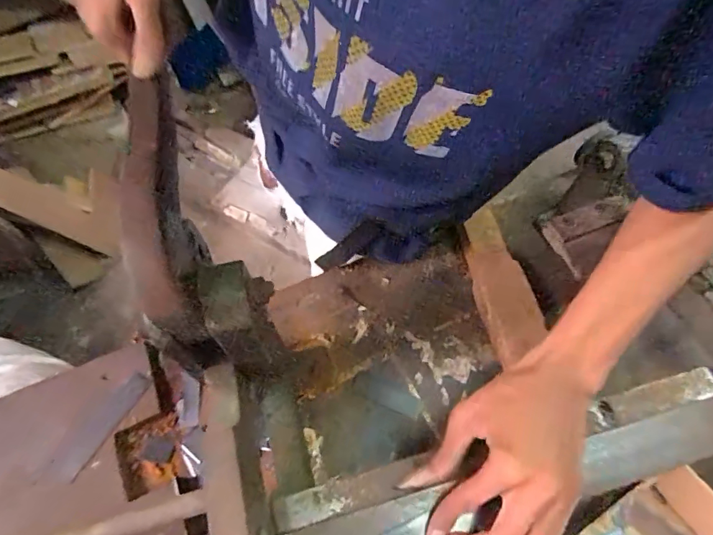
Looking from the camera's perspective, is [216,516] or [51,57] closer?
[216,516]

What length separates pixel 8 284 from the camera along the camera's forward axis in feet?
4.306

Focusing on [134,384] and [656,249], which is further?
[134,384]

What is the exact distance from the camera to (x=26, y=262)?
138.9cm

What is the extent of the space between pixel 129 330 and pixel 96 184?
1.875 ft

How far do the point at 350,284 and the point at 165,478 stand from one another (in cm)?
28.5

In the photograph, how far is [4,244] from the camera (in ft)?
4.375

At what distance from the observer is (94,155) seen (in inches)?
66.71

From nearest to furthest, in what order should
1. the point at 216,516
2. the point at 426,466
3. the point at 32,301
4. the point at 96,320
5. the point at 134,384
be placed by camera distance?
the point at 216,516
the point at 426,466
the point at 134,384
the point at 32,301
the point at 96,320

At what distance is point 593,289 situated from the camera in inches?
12.99

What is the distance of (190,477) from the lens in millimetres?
459

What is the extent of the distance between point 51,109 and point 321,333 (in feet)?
4.609

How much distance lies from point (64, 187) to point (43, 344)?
565 millimetres

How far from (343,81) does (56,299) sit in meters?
1.526

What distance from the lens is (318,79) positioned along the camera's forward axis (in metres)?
0.302

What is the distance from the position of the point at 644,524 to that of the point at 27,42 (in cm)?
184.9

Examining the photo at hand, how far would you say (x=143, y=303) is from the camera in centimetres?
168.3

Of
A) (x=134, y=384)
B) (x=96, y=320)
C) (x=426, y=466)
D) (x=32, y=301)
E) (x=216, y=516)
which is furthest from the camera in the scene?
(x=96, y=320)

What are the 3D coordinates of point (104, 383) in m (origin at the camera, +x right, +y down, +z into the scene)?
(-0.271, 0.124, 0.488)

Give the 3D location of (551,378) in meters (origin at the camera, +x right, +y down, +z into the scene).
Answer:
(0.139, 0.079, 0.317)

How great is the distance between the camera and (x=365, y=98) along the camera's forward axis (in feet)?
0.900

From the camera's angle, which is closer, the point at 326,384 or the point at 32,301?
the point at 326,384

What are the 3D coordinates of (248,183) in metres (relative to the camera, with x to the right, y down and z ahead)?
(-0.348, -0.270, 1.458)
